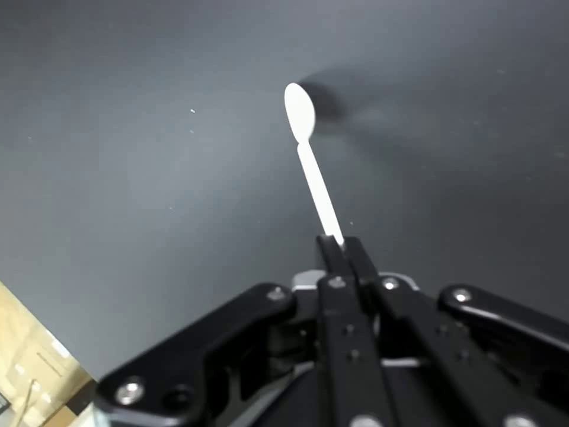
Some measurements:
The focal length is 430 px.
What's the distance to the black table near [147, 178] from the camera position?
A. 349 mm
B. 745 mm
A.
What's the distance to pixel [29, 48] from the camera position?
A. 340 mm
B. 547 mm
A.
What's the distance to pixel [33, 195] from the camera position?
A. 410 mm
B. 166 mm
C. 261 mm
A.
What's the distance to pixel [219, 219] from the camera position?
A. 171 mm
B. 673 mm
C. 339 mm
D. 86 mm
C.
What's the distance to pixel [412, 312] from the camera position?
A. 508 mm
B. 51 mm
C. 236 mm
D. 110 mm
D.
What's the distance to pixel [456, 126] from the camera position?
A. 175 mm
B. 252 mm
B.
